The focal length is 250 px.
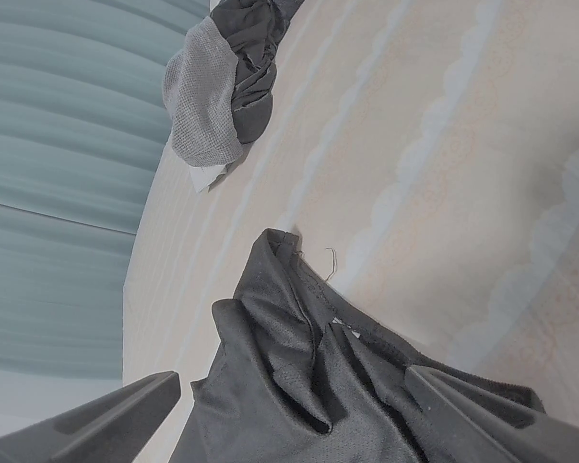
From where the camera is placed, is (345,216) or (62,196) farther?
(62,196)

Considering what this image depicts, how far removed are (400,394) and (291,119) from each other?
0.230 m

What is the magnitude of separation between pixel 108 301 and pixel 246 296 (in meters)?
1.897

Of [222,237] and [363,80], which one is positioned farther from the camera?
[222,237]

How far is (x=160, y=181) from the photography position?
0.872 meters

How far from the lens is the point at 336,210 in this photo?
0.528 ft

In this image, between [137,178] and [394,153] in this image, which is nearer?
[394,153]

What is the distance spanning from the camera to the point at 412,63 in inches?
5.32

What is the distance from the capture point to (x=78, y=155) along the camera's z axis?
42.05 inches

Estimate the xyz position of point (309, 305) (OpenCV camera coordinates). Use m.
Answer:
(0.013, 0.047, 0.153)

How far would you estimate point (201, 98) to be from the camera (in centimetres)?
25.0

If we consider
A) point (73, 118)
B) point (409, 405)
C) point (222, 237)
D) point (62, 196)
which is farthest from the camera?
point (62, 196)

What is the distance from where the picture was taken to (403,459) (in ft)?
0.241

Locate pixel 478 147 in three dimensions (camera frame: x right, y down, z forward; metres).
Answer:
(0.089, -0.041, 0.098)

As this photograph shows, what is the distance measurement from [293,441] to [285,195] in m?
0.178

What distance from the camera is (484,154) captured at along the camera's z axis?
0.095 meters

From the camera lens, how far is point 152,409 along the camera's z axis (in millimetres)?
65

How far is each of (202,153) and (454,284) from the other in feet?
0.876

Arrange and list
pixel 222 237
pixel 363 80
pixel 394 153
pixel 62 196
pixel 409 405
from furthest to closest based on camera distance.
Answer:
pixel 62 196 > pixel 222 237 > pixel 363 80 > pixel 394 153 > pixel 409 405

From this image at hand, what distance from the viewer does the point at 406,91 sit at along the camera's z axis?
0.136 m

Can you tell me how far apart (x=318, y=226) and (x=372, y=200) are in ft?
0.143

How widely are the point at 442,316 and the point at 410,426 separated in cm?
4.9

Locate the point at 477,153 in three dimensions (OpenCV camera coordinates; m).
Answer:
(0.088, -0.038, 0.098)
